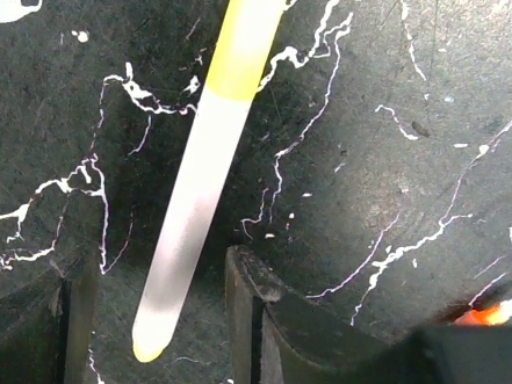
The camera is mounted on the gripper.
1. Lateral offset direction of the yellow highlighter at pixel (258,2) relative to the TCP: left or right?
right
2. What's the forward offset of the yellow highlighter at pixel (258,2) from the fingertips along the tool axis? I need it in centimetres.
2.4
